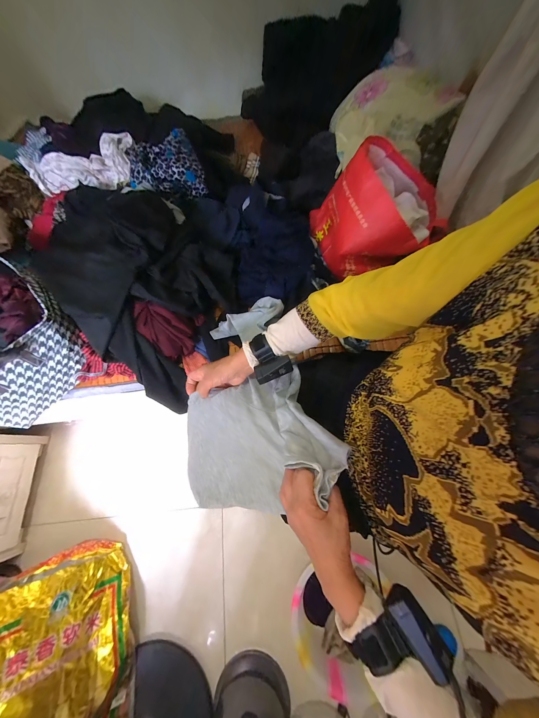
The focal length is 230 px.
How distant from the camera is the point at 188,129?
87.2 centimetres

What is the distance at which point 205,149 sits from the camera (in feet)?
2.99

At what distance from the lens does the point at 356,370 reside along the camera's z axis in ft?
1.88

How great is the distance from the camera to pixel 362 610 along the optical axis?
269 mm

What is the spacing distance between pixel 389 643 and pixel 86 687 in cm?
103.5

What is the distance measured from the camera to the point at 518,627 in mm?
159

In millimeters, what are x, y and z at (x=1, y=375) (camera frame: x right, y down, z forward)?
(-578, 36, 489)

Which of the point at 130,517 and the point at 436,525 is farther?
the point at 130,517

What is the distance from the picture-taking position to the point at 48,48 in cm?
114.1

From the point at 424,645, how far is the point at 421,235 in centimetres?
72.4

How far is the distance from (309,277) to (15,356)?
28.40 inches

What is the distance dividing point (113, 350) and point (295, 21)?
5.139ft

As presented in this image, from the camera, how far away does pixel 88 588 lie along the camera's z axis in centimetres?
79.5

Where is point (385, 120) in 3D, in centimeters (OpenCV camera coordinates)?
(37.9, -78.3, 74.2)

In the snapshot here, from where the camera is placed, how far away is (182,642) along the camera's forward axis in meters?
0.82

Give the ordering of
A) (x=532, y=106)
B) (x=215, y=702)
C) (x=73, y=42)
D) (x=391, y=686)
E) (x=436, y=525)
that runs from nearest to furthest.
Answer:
(x=436, y=525) < (x=391, y=686) < (x=532, y=106) < (x=215, y=702) < (x=73, y=42)

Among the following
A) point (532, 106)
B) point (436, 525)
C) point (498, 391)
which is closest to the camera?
point (498, 391)

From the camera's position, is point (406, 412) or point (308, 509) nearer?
point (406, 412)

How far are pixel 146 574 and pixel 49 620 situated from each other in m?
0.27

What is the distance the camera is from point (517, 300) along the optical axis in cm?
18.1

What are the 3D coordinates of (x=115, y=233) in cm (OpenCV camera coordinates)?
(-35.7, -29.0, 52.3)

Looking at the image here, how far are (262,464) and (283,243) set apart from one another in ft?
1.96

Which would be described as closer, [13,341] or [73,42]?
[13,341]
